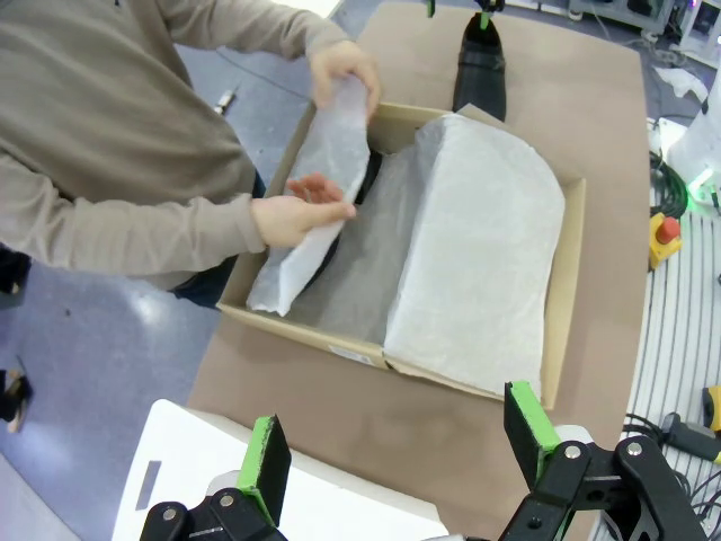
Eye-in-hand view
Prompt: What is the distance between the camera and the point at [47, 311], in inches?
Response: 73.8 in

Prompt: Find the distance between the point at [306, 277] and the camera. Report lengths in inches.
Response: 19.3 in

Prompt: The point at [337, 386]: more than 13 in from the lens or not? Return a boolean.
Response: True

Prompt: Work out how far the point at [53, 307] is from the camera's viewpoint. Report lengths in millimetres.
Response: 1876 mm

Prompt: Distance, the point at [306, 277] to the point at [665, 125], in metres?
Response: 0.863 m

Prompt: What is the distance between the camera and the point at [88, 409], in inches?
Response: 64.1 in

